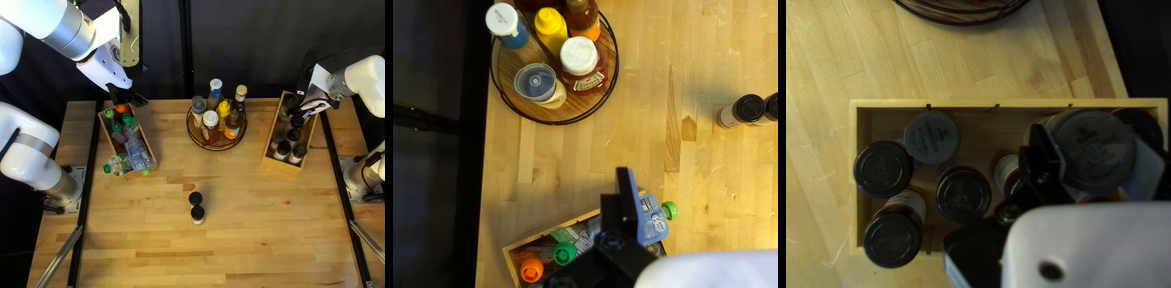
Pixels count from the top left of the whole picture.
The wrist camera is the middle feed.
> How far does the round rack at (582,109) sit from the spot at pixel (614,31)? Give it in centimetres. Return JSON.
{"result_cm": 16.7}
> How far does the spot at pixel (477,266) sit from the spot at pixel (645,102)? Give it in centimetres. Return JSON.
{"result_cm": 46.1}
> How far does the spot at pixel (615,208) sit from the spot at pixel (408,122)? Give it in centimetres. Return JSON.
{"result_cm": 66.1}
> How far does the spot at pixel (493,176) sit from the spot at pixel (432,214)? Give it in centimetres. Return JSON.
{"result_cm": 21.6}
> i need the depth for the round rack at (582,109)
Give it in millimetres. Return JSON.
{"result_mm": 629}
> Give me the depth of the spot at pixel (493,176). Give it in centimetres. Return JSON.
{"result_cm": 65.9}
